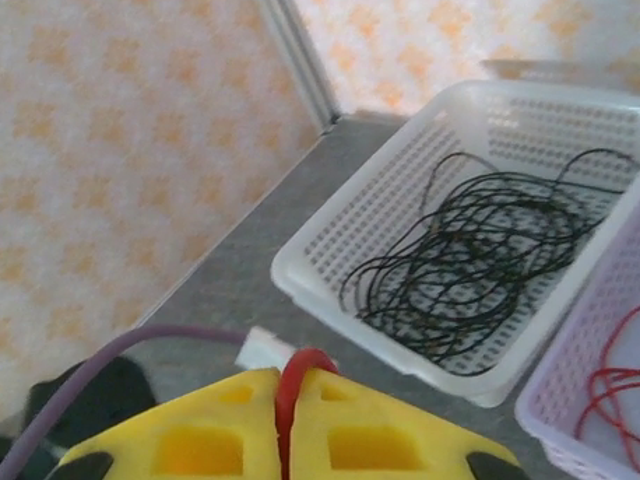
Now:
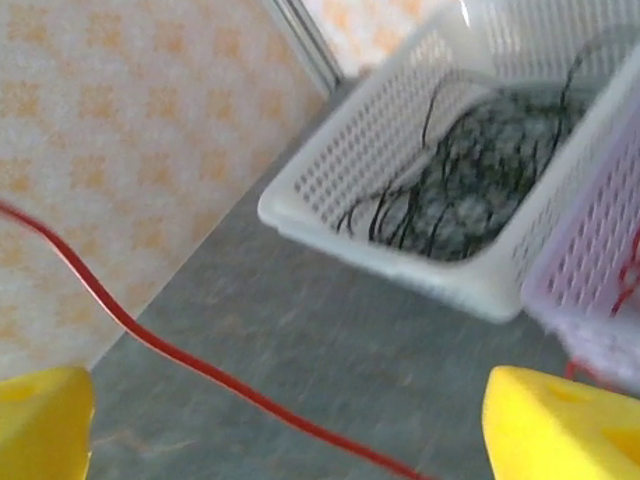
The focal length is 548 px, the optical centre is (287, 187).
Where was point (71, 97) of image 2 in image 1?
[83, 119]
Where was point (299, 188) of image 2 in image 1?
[308, 252]
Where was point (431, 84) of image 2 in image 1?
[433, 157]
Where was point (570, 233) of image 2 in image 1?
[558, 356]
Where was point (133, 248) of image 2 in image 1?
[126, 266]
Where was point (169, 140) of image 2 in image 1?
[171, 165]
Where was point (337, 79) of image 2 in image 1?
[333, 115]
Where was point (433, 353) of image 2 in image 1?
hidden
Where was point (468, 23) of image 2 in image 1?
[473, 103]
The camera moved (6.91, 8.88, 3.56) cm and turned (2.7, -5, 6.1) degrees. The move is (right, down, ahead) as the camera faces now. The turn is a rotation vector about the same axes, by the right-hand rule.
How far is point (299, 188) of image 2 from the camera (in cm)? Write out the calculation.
In image 1: (308, 252)
Lens distortion: small
With the camera's turn undone = (308, 252) rotated by (-2.7, 5, -6.1) degrees = (365, 274)
Disparity in y = 274 - 188 = 86 px
Pixels from centre = 274 - 187 = 87 px
Depth = (focal length * move down - pixels from centre * move ahead) / disparity = (548 * 8.88 - 87 * 3.56) / 86 = (4866.24 - 309.72) / 86 = 4556.52 / 86 = 53.0 cm
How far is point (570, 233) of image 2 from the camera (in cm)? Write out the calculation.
In image 1: (558, 356)
Lens distortion: small
With the camera's turn undone = (558, 356) rotated by (-2.7, 5, -6.1) degrees = (644, 360)
Disparity in y = 360 - 233 = 127 px
Pixels from centre = 360 - 187 = 173 px
Depth = (focal length * move down - pixels from centre * move ahead) / disparity = (548 * 8.88 - 173 * 3.56) / 127 = (4866.24 - 615.88) / 127 = 4250.36 / 127 = 33.5 cm
